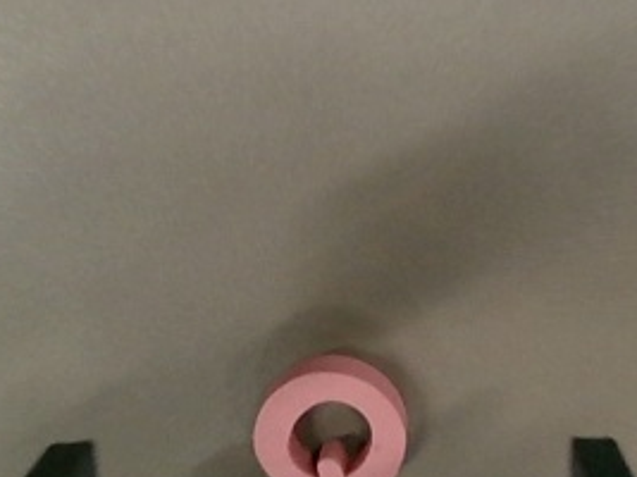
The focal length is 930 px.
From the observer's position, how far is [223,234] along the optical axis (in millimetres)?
202

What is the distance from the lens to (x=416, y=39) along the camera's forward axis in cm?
18.5

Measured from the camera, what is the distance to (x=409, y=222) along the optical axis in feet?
0.648

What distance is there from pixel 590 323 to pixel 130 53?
4.48 inches

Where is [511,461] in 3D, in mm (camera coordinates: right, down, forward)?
(44, 50, 213)

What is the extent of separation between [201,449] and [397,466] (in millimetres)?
46

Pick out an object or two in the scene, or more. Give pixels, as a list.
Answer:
- red ring-like letter [330, 428]

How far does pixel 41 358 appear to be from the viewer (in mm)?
216

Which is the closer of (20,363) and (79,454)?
(79,454)

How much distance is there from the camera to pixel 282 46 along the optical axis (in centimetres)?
18.8

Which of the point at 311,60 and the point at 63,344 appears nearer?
the point at 311,60

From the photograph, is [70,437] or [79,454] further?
[70,437]

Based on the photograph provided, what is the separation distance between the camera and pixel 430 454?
0.214m

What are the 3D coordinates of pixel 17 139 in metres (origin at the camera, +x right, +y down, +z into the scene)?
(-0.063, -0.021, 0.200)

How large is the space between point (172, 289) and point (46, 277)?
0.092 feet

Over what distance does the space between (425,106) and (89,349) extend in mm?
93

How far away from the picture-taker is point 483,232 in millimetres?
196

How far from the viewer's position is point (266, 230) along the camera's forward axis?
0.660 feet
